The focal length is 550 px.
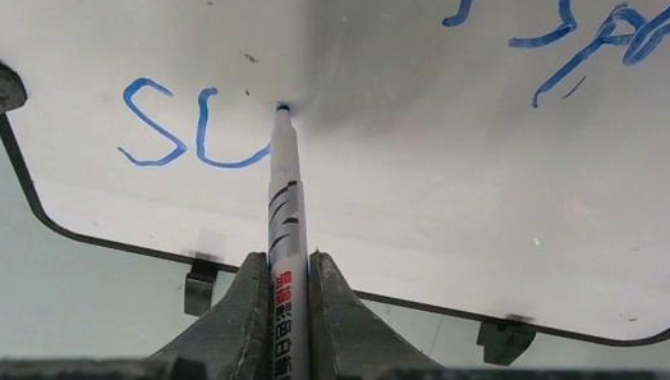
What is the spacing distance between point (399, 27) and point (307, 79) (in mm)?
32

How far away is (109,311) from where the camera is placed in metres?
0.28

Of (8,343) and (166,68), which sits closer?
(166,68)

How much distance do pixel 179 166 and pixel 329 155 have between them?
0.06 m

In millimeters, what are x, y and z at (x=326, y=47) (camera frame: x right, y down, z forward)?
(-3, -40, 156)

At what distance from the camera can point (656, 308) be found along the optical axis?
24.5cm

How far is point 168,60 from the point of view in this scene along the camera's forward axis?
16.5cm

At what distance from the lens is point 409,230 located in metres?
0.22

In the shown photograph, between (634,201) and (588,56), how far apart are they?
0.07 meters

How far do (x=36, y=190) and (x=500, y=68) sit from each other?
19.3cm

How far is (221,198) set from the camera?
217mm

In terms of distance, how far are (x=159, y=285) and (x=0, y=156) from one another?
0.10 meters

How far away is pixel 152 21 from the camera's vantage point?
15.4 centimetres

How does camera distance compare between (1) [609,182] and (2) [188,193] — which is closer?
(1) [609,182]

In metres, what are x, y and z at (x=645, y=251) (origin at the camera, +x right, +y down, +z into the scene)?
(0.116, 0.023, 0.214)

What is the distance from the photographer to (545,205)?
19.9 centimetres

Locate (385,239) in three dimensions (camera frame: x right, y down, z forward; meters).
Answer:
(0.020, 0.020, 0.226)

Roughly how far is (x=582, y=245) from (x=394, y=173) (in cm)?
8.1

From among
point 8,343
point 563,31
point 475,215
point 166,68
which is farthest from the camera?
point 8,343

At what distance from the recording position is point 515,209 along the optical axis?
0.20 meters

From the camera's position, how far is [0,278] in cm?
26.9

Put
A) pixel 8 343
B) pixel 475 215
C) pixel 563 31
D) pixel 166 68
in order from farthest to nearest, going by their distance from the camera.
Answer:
1. pixel 8 343
2. pixel 475 215
3. pixel 166 68
4. pixel 563 31
